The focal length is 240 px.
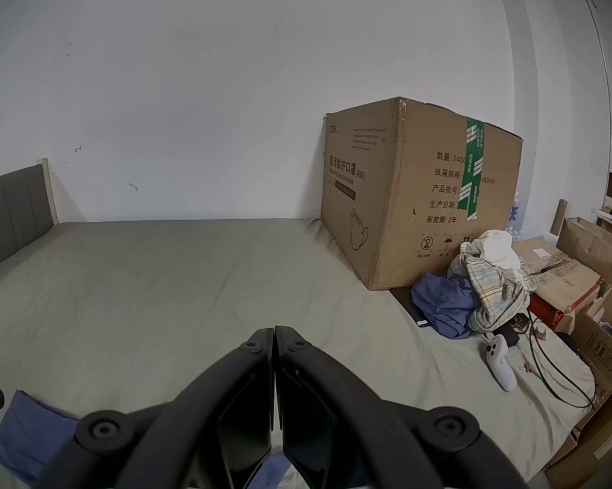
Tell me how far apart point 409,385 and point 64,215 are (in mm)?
1663

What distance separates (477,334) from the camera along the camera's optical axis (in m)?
0.481

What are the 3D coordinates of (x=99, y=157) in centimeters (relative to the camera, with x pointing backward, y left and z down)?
(-83.7, 99.6, -41.1)

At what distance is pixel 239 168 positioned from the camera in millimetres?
1023

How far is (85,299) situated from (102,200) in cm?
75.7

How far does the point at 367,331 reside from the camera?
504 millimetres

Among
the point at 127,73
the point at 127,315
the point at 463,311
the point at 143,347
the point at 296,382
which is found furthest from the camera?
the point at 127,73

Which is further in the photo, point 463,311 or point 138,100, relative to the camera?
point 138,100

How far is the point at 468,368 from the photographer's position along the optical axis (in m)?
0.393

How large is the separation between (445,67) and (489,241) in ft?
3.501

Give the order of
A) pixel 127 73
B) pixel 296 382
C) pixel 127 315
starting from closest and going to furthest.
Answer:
1. pixel 296 382
2. pixel 127 315
3. pixel 127 73

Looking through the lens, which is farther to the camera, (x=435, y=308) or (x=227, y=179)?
(x=227, y=179)

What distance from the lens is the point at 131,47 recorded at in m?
0.652

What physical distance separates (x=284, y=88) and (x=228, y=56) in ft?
0.952

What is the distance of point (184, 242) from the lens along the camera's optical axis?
0.825 meters

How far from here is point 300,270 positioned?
2.355 ft

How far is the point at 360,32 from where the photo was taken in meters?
0.833

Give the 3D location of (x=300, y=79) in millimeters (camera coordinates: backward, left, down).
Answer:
(-902, 7, -718)

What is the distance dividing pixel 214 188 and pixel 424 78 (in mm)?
1216

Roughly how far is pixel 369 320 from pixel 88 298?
0.717 metres

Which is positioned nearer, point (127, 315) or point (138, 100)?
point (127, 315)

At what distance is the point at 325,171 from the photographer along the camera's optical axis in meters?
1.065

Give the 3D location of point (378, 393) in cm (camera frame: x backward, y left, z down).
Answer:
(-36.2, -13.1, 25.7)
